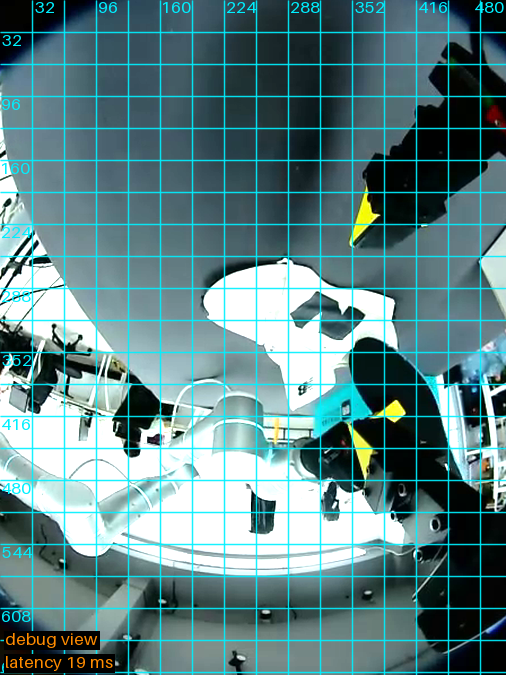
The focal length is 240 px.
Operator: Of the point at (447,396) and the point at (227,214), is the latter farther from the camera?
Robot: no
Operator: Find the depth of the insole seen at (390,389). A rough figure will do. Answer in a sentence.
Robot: Measured from the camera, the insole seen at (390,389) is 25 centimetres away.
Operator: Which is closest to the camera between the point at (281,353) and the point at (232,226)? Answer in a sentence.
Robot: Measured from the camera, the closer of the point at (281,353) and the point at (232,226) is the point at (232,226).
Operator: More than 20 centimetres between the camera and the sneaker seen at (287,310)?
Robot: yes
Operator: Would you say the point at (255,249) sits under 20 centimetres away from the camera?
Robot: no
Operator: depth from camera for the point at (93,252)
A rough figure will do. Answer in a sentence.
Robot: The camera is separated from the point at (93,252) by 29 centimetres.
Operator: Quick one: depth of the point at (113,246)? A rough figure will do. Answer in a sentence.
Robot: As far as I can tell, the point at (113,246) is 28 centimetres from the camera.
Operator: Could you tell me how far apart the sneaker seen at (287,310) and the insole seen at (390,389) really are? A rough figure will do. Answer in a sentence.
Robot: The straight-line distance between the sneaker seen at (287,310) and the insole seen at (390,389) is 16 centimetres.
